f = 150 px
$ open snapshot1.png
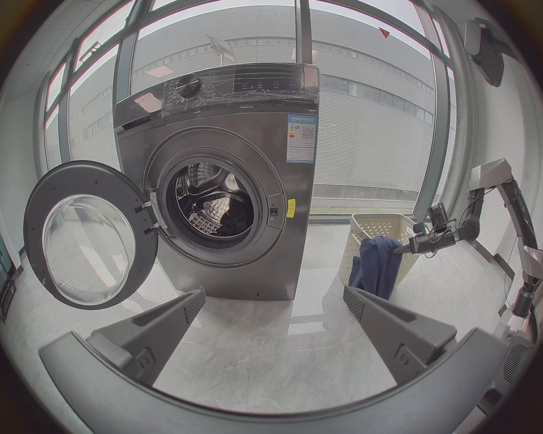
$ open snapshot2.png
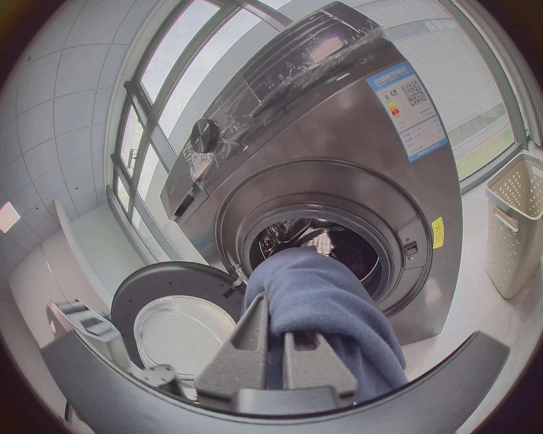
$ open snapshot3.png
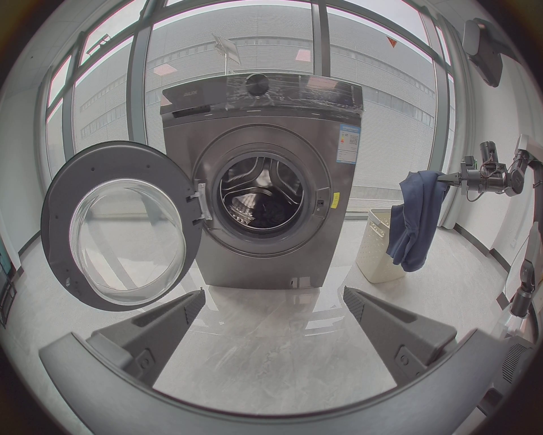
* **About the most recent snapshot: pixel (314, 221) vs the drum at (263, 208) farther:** The drum at (263, 208).
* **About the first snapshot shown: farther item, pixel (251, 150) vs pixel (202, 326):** Pixel (202, 326).
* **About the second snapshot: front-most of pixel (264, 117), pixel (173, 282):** Pixel (264, 117).
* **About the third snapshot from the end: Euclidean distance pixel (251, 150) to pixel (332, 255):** 83.9 cm.
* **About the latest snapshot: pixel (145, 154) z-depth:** 25.4 cm.
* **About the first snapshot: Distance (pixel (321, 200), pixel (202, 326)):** 121.8 cm.
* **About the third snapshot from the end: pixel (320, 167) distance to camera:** 111.6 cm.
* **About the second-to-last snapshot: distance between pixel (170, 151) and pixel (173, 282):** 152.0 cm.
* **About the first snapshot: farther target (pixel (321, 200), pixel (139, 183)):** Pixel (321, 200).
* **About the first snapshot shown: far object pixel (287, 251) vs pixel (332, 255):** Pixel (332, 255).
